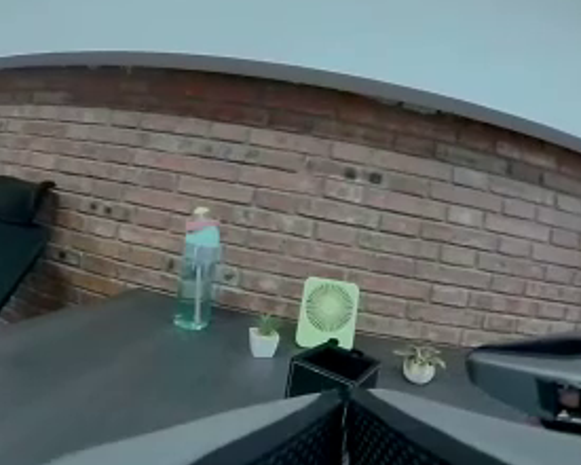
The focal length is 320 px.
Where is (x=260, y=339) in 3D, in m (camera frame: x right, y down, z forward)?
(-0.064, 0.217, 0.639)

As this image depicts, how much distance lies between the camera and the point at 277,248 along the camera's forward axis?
93.2cm

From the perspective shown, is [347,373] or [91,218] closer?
[347,373]

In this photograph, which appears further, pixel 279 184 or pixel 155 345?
pixel 279 184

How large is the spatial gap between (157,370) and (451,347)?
76.7cm

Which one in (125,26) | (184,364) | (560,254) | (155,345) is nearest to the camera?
(184,364)

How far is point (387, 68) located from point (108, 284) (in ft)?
3.517

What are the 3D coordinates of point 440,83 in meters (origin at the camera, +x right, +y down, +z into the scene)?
(0.380, -0.397, 0.727)

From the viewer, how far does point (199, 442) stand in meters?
0.077

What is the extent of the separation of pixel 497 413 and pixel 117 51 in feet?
4.392

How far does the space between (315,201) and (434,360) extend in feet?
1.755

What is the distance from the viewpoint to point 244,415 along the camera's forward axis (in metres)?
0.094

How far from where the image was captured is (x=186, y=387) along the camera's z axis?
48.5cm

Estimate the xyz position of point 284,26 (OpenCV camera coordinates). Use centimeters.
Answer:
(-3.4, -56.0, 79.0)

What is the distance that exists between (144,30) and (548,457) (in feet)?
3.790

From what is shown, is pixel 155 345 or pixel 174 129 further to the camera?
pixel 174 129

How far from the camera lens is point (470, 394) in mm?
542

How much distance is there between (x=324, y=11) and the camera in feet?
2.537

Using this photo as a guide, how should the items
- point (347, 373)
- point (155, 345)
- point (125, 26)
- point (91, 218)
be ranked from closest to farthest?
point (347, 373) → point (155, 345) → point (125, 26) → point (91, 218)

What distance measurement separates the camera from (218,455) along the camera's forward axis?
0.071 metres

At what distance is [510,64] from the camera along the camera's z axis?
0.693 meters

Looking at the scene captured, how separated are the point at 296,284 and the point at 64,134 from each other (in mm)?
992

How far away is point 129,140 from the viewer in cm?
100.9
